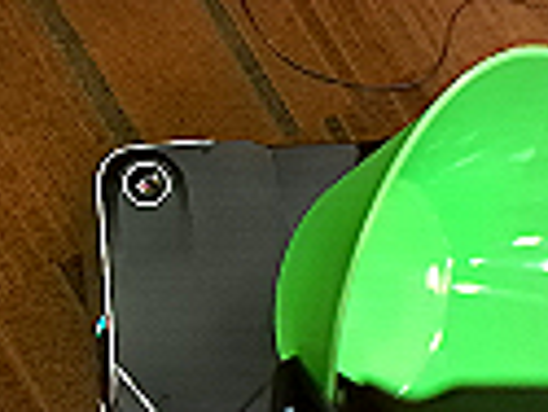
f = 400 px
- distance camera to the point at (x=431, y=313): 206mm
- distance the point at (x=181, y=269) to the point at (x=515, y=339): 342mm
- the point at (x=409, y=278)/the point at (x=63, y=85) closer to camera: the point at (x=409, y=278)
- the point at (x=181, y=269)/the point at (x=352, y=326) farther from lens: the point at (x=181, y=269)
- further back: the point at (x=515, y=339) or the point at (x=199, y=24): the point at (x=199, y=24)
